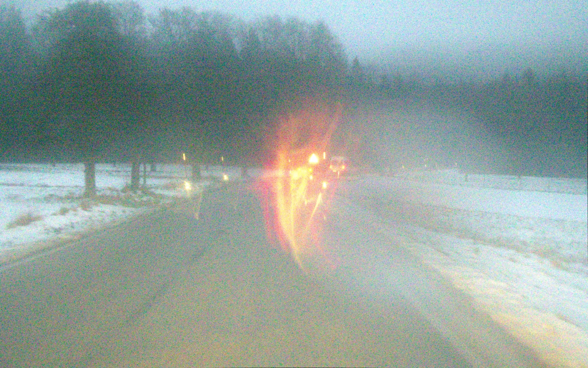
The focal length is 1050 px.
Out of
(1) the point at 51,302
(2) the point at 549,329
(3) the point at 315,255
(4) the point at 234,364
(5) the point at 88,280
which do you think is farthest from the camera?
(3) the point at 315,255

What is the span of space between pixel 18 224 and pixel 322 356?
2089 centimetres

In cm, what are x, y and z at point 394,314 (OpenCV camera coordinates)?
(107, 139, 1100)

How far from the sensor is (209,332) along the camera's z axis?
9742mm

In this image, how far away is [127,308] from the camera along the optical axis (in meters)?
11.4

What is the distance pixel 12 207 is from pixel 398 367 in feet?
96.1

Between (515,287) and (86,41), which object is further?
(86,41)

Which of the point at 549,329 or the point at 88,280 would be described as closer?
the point at 549,329

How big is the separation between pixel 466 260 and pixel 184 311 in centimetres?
821

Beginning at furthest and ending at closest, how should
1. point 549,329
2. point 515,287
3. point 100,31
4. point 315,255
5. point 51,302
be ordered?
1. point 100,31
2. point 315,255
3. point 515,287
4. point 51,302
5. point 549,329

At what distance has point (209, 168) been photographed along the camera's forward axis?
52528mm

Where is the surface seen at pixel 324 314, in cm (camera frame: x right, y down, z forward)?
(34, 139, 1100)

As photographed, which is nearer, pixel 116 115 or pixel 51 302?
pixel 51 302

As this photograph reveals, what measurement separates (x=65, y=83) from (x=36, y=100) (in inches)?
51.8

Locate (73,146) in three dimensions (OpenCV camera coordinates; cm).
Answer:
(-887, -136, 4252)

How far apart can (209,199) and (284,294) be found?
40331 millimetres

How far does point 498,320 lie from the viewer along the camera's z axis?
34.0 ft

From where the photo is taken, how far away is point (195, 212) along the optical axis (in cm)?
5231

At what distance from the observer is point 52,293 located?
1281 cm

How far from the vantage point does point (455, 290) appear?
13.1 meters

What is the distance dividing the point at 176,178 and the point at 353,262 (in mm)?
36742

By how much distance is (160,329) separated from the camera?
981 centimetres

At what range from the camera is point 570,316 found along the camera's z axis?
11606 mm
